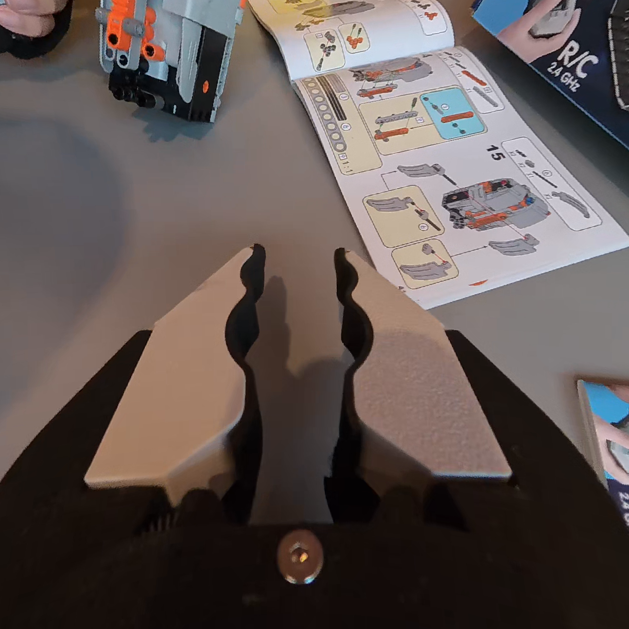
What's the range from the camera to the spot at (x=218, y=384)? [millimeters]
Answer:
81 millimeters
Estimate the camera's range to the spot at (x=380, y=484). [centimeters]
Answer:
7.6 centimeters
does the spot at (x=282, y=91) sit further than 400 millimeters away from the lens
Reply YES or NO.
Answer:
NO
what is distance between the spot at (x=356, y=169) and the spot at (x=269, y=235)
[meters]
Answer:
0.065 meters
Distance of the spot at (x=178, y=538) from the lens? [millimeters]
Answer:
54 millimeters
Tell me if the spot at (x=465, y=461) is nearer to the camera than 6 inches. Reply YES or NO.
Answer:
YES
